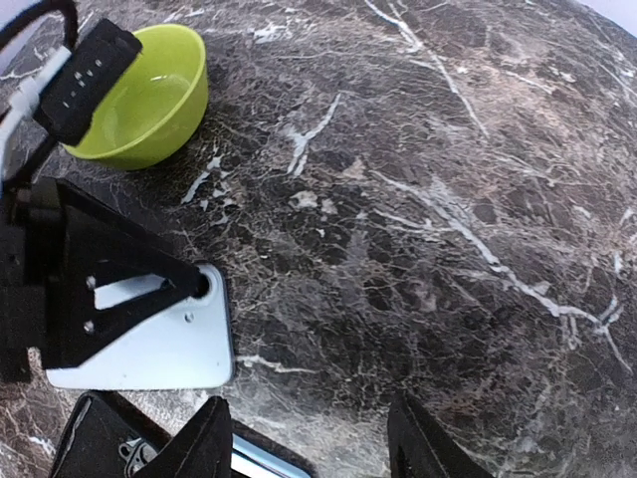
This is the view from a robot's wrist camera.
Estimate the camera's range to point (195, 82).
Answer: Around 17.3 centimetres
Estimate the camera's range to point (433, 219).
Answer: Around 19.2 centimetres
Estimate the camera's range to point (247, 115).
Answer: Around 22.4 centimetres
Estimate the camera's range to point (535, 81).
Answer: Around 21.5 centimetres
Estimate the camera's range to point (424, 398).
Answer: Around 16.5 centimetres
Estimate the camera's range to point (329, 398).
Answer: Around 17.0 centimetres
